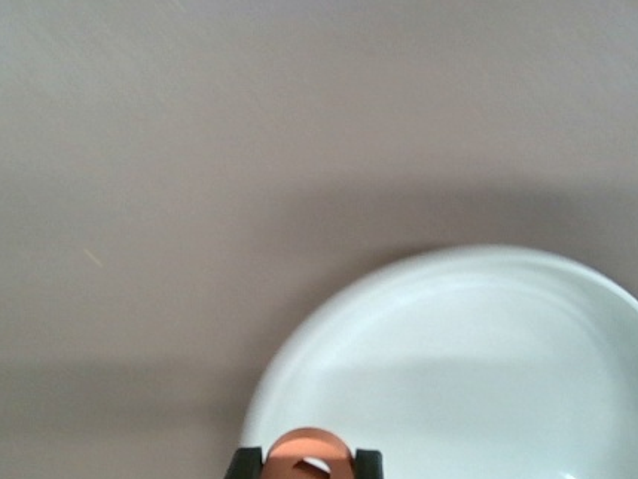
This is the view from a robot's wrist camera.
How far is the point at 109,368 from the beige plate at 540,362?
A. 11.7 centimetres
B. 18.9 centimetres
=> B
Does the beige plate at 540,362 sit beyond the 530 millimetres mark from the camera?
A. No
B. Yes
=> A
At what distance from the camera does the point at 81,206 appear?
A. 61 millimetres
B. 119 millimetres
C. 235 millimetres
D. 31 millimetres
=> C
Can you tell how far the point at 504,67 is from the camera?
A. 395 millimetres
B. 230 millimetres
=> B
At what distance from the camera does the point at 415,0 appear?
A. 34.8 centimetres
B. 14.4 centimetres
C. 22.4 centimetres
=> C
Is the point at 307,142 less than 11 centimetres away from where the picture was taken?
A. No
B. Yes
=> A
